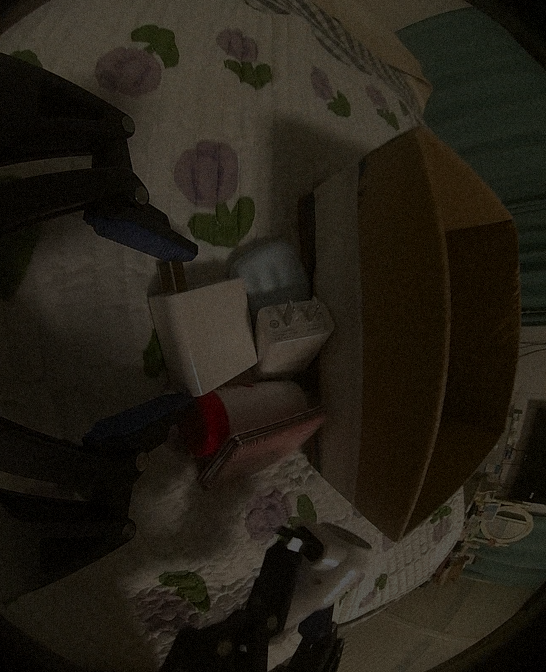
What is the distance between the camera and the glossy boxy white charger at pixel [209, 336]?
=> I'd estimate 12.2 centimeters.
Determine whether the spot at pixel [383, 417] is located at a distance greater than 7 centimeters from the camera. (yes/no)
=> yes
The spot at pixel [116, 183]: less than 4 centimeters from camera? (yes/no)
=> no
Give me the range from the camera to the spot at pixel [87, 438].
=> Approximately 6.2 centimeters.
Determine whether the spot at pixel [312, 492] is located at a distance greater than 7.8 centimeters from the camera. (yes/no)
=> yes
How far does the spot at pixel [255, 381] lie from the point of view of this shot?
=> About 15.9 centimeters from the camera.
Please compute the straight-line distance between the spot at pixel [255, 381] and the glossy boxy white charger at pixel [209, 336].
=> It comes to 5.2 centimeters.
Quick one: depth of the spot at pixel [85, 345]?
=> The depth is 9.6 centimeters.
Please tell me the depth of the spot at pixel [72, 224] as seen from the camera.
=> 8.7 centimeters, roughly.
